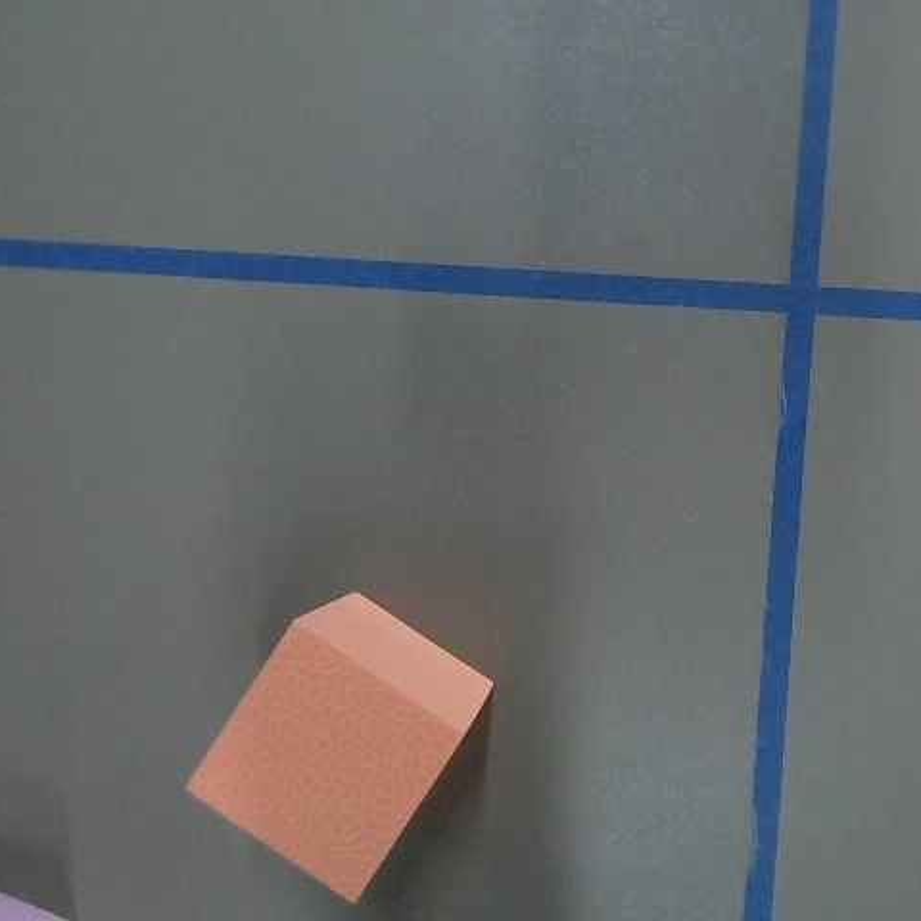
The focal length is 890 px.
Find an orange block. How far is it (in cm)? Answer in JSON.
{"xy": [338, 766], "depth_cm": 25.1}
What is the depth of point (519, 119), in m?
0.320
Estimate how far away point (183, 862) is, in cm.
32.7
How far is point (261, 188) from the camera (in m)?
0.324
